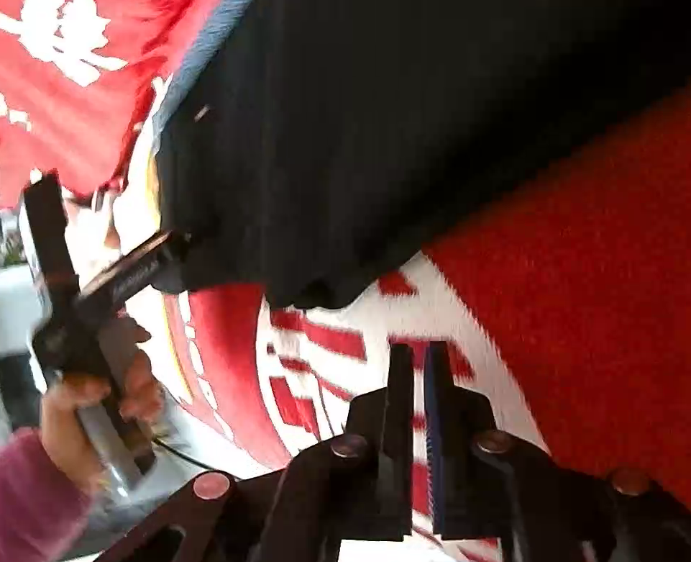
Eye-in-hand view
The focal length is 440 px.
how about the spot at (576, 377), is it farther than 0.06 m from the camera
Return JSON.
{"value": true}
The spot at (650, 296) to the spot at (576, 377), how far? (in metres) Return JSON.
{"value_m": 0.031}
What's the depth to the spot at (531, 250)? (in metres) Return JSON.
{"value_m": 0.109}
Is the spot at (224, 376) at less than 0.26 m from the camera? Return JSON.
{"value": false}
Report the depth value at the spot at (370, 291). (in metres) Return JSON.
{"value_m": 0.172}
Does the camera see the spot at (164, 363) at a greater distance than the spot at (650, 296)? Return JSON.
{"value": true}
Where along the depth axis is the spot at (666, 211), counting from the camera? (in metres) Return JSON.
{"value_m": 0.077}
